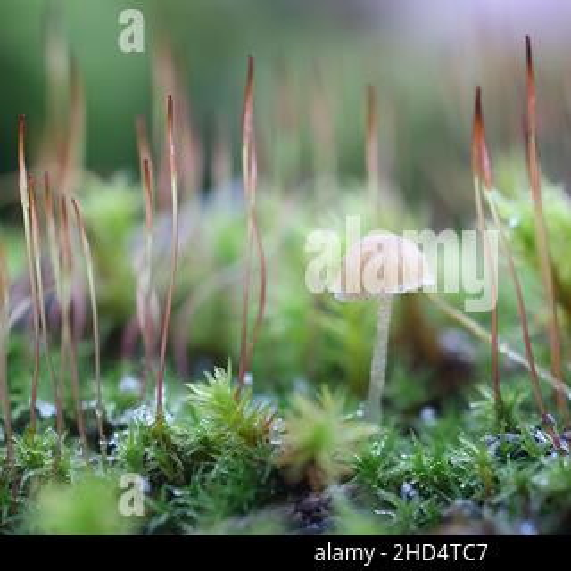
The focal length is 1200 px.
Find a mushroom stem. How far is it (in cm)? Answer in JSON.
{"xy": [379, 359], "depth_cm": 10.1}
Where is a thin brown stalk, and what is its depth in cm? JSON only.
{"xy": [541, 229], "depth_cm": 8.8}
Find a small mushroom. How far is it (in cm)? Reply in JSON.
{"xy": [380, 282], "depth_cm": 9.5}
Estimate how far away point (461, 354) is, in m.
0.122
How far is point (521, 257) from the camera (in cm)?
11.1
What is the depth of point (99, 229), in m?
0.130
